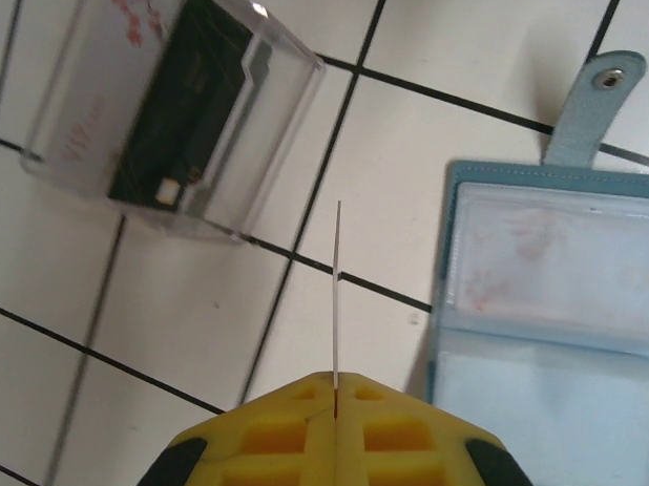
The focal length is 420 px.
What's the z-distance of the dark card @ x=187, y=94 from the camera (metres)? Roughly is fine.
About 0.18 metres.
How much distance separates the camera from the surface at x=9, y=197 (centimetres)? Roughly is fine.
About 25 centimetres.
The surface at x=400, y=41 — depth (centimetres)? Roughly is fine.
About 20 centimetres.
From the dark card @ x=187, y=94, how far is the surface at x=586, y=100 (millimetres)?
About 170 millimetres.
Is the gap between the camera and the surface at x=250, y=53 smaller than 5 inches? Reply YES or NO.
NO.
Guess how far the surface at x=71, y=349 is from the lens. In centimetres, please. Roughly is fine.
About 25 centimetres.
